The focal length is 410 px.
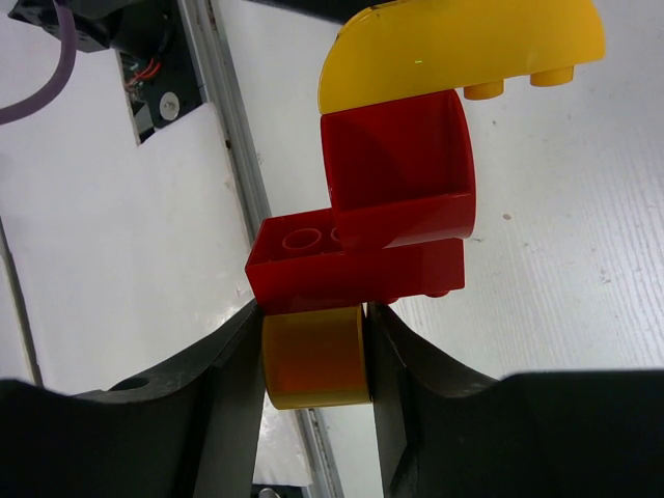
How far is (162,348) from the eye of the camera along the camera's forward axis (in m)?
0.50

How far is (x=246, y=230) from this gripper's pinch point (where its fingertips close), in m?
0.28

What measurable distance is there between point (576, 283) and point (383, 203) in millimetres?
245

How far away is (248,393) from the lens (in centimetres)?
10.4

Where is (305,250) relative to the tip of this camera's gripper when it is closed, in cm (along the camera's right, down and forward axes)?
(-0.3, -2.0, -2.9)

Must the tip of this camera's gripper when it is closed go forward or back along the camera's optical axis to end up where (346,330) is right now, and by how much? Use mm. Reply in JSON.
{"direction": "back", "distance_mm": 30}

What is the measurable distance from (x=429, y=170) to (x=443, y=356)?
43mm

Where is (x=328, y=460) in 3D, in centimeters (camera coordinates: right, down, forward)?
(-0.6, 20.6, 40.4)

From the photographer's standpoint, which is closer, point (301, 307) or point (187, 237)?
point (301, 307)

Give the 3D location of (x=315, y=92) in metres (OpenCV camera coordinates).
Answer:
(-0.016, -0.142, 0.366)

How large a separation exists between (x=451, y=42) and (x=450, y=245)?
0.05 meters

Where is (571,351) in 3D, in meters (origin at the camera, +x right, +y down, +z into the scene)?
(0.170, 0.071, 0.292)

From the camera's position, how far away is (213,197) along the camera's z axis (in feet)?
1.43

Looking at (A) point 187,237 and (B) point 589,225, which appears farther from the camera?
(A) point 187,237

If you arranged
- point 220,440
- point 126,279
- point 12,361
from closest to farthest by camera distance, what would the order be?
point 220,440
point 126,279
point 12,361

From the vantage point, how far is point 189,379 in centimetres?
7.8

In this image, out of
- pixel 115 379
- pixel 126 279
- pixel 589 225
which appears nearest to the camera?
pixel 589 225

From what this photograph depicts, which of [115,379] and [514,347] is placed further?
[115,379]

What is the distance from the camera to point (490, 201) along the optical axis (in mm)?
307

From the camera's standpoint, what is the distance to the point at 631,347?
274 mm

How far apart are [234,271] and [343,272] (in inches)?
13.05

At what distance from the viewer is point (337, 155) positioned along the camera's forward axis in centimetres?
9.9

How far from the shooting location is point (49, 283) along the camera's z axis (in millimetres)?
612

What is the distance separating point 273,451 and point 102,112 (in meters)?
0.46

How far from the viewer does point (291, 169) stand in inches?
15.22

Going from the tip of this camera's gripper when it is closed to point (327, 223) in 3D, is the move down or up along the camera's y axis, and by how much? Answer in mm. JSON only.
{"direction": "up", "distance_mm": 28}

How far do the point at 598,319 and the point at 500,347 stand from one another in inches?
2.73
